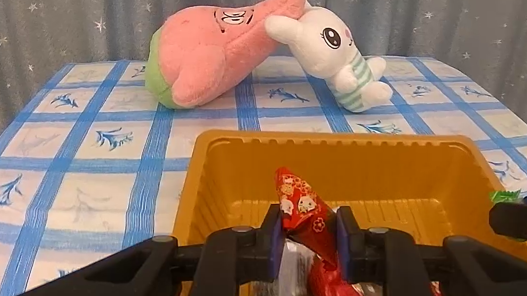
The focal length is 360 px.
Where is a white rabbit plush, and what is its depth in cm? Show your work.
Pixel: (337, 56)
Endpoints: (294, 19), (385, 104)
Apparent size = sqrt((385 - 294)^2 + (104 - 19)^2) = 125 px
Actual size ≈ 16.3 cm
Depth = focal length * actual size / apparent size = 360 * 16.3 / 125 = 46.9 cm
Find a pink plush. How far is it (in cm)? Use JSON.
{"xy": [220, 51], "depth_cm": 43.6}
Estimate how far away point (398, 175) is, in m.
0.35
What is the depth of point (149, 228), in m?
0.30
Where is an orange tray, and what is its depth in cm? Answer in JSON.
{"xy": [337, 154], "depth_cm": 33.5}
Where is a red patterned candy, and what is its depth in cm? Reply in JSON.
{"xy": [305, 212], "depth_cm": 14.1}
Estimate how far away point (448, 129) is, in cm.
50.2
